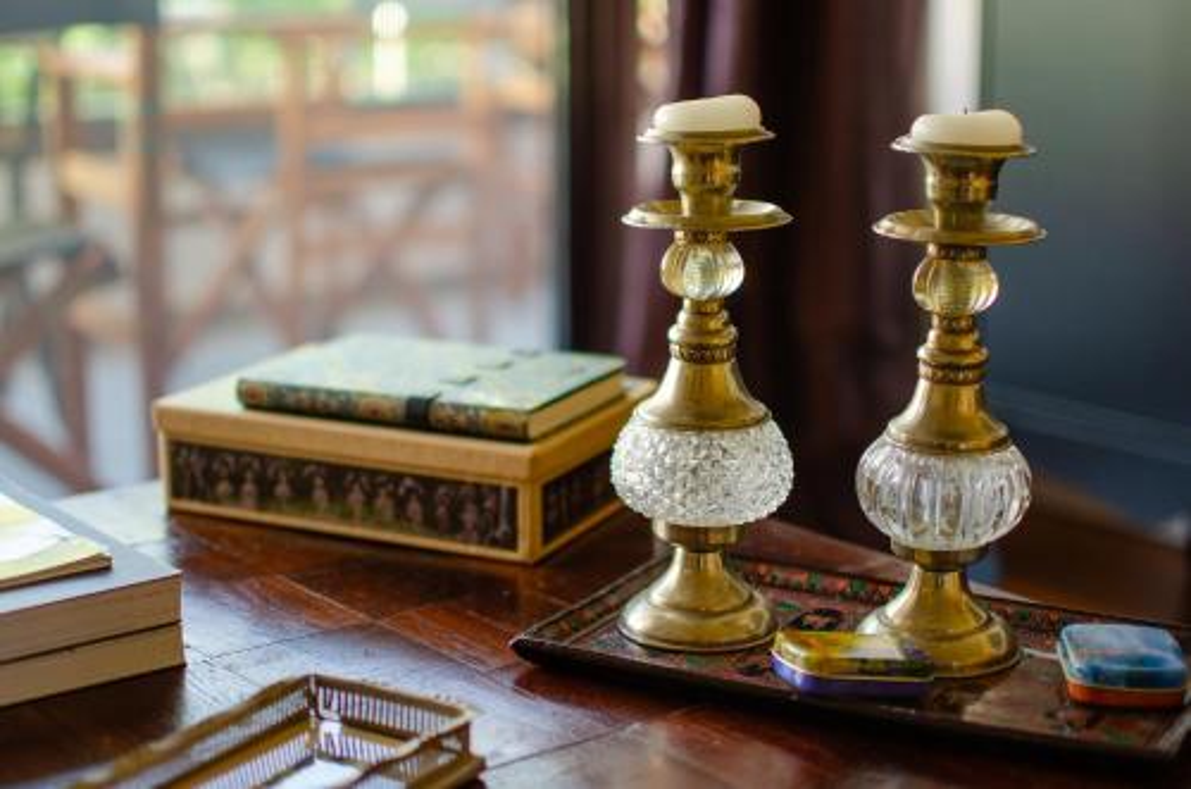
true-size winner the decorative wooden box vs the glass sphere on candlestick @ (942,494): the decorative wooden box
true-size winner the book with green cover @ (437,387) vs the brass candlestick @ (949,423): the brass candlestick
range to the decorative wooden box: 5 ft
